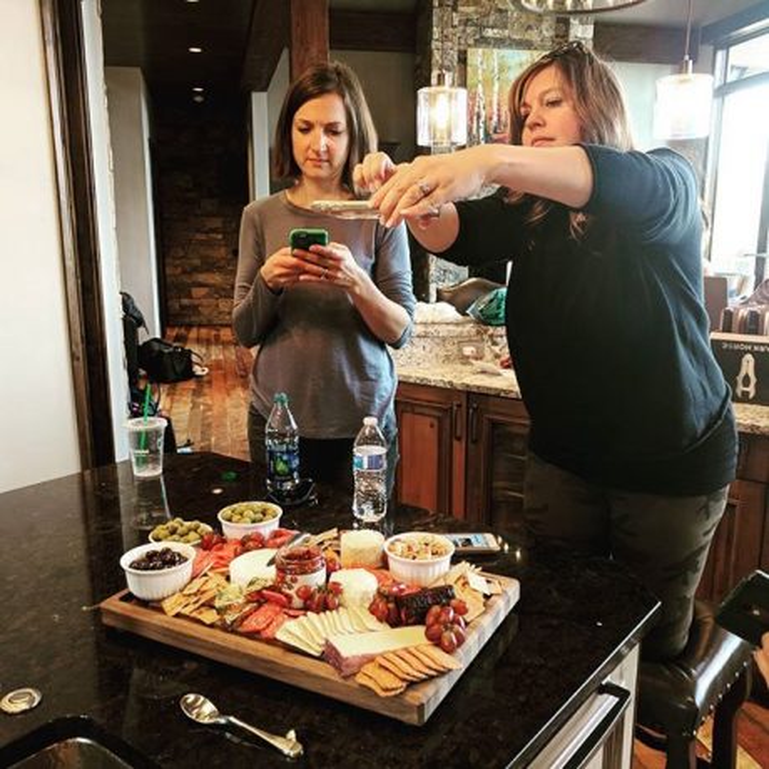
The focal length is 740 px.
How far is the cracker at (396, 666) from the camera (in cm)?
83.5
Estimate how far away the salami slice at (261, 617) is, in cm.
94.7
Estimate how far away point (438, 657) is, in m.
0.86
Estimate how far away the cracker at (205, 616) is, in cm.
96.6
